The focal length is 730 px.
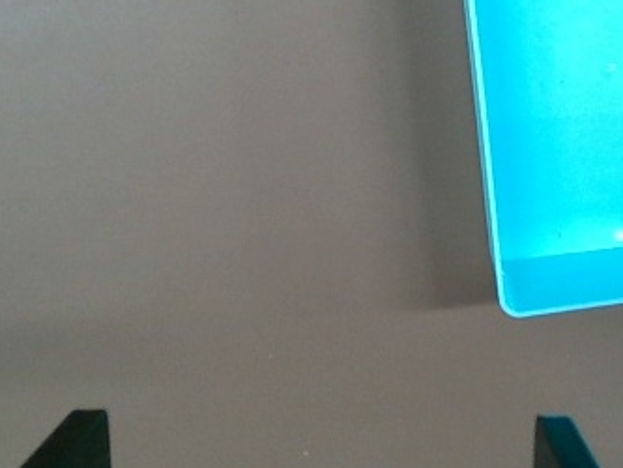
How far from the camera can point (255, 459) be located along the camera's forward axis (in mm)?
674

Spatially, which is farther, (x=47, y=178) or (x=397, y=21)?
(x=47, y=178)

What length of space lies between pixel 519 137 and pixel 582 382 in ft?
0.738

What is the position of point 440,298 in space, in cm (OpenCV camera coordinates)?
(11.1, 5.5, 62.0)

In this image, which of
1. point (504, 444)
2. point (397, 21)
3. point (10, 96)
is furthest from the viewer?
point (504, 444)

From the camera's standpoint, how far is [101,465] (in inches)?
6.17

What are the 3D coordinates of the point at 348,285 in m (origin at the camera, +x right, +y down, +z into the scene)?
(0.033, 0.043, 0.624)

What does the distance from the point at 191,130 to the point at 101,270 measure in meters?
0.146

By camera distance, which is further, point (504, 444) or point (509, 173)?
point (504, 444)

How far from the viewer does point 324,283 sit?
626 millimetres

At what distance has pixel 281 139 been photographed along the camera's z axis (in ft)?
1.961

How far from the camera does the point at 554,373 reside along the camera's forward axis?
0.628 metres

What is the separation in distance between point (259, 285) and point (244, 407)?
4.46 inches

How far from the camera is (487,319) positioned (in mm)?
621

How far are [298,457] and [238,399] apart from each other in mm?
76

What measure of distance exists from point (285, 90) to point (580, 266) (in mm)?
279

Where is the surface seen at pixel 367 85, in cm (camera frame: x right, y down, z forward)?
(4.6, -12.1, 58.0)

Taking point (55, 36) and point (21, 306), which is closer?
point (55, 36)

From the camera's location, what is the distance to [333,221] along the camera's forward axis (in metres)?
0.611

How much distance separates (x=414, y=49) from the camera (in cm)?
56.9

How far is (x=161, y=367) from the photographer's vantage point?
65.9 cm

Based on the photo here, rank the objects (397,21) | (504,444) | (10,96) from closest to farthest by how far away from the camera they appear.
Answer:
(397,21)
(10,96)
(504,444)

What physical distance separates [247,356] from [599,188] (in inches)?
13.13
